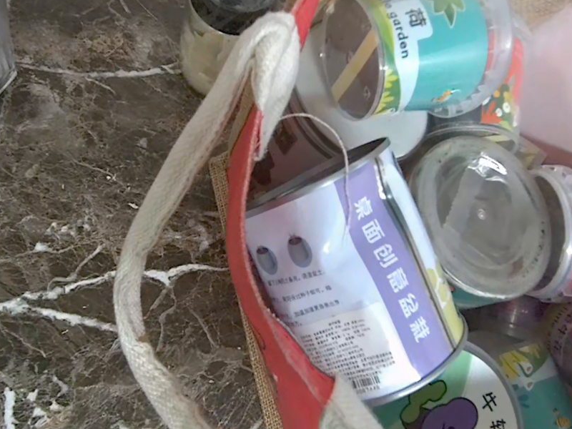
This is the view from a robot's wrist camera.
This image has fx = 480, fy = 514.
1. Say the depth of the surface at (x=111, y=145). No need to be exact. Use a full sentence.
The surface at (x=111, y=145) lies at roughly 37 cm from the camera.
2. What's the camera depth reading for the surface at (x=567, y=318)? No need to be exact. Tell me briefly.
The depth of the surface at (x=567, y=318) is 26 cm.
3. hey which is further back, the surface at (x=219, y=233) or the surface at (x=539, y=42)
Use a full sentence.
Of the surface at (x=219, y=233) and the surface at (x=539, y=42), the more distant from the viewpoint is the surface at (x=219, y=233).
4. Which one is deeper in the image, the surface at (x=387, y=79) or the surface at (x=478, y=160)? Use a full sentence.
Between the surface at (x=478, y=160) and the surface at (x=387, y=79), the more distant from the lens is the surface at (x=478, y=160).
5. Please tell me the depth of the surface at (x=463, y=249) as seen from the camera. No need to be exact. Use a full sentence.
The surface at (x=463, y=249) lies at roughly 24 cm from the camera.
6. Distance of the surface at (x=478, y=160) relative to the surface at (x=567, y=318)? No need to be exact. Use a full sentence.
distance from the surface at (x=567, y=318) to the surface at (x=478, y=160) is roughly 9 cm
